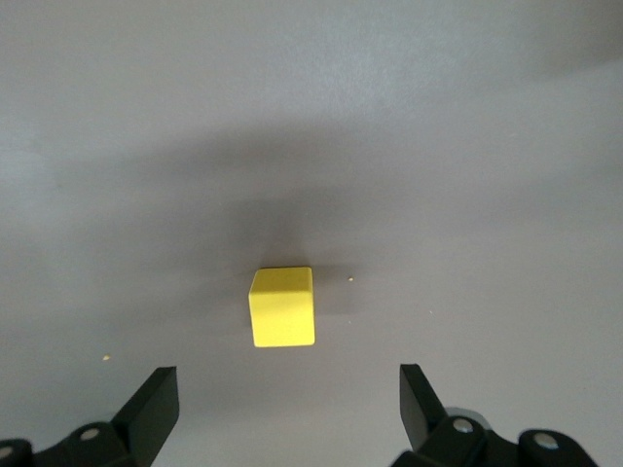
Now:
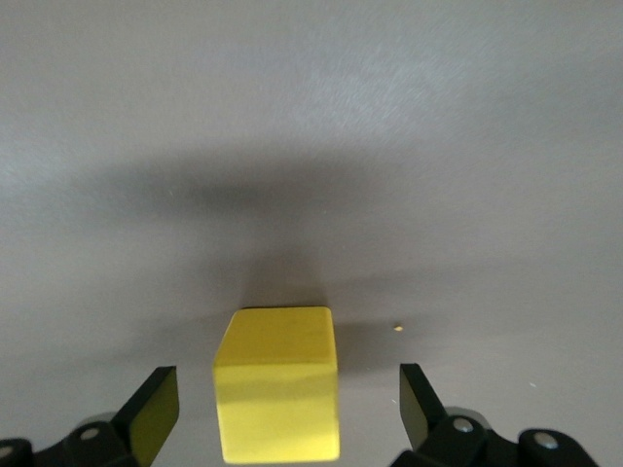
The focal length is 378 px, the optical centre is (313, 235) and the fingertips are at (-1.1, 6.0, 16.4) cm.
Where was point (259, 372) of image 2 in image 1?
[273, 297]
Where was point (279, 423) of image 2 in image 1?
[284, 324]
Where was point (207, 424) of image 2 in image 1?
[241, 337]
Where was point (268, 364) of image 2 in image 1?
[277, 293]
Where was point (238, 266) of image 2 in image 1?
[257, 233]
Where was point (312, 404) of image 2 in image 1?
[300, 313]
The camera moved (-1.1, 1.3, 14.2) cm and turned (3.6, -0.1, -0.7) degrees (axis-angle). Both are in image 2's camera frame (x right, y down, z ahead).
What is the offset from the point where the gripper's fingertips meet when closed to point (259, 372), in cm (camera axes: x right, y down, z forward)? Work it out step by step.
In image 1: (273, 297)
Lens distortion: small
Corrected for the turn = (273, 297) rotated by (-3.6, 0.1, 0.7) degrees = (272, 321)
Parallax in y = 321 - 372 = -51 px
Pixels from centre = 321 - 235 = 86 px
Depth = (focal length * move down - pixels from centre * move ahead) / parallax = (378 * 1.3 - 86 * 14.2) / (-51) = (491.4 - 1221.2) / (-51) = -729.8 / (-51) = 14.3 cm
Right of the camera = (x - centre x) * depth / focal length = (259 - 313) * 14.3 / 378 = -2.0 cm
Down from the camera = (y - centre y) * depth / focal length = (372 - 235) * 14.3 / 378 = 5.2 cm
From the fingertips = (right, down, depth) - fingertips = (-2.0, 5.2, 14.3) - (-1.1, 6.0, 16.4) = (-0.9, -0.8, -2.1) cm
Between the fingers? yes
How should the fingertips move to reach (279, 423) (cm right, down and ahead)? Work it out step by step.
In image 1: (284, 324)
Lens distortion: small
Corrected for the turn = (284, 324) rotated by (-3.6, 0.1, 0.7) degrees = (283, 349)
Parallax in y = 349 - 423 = -74 px
Pixels from centre = 349 - 235 = 114 px
Depth = (focal length * move down - pixels from centre * move ahead) / parallax = (378 * 1.3 - 114 * 14.2) / (-74) = (491.4 - 1618.8) / (-74) = -1127.4 / (-74) = 15.2 cm
Right of the camera = (x - centre x) * depth / focal length = (279 - 313) * 15.2 / 378 = -1.4 cm
Down from the camera = (y - centre y) * depth / focal length = (423 - 235) * 15.2 / 378 = 7.6 cm
From the fingertips = (right, down, depth) - fingertips = (-1.4, 7.6, 15.2) - (-1.1, 6.0, 16.4) = (-0.3, 1.6, -1.2) cm
Between the fingers? maybe
